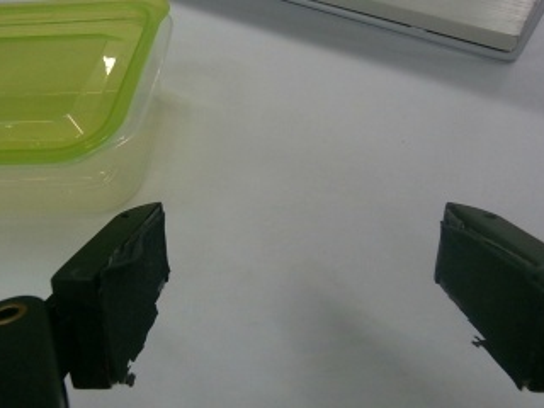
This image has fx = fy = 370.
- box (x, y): (21, 77)
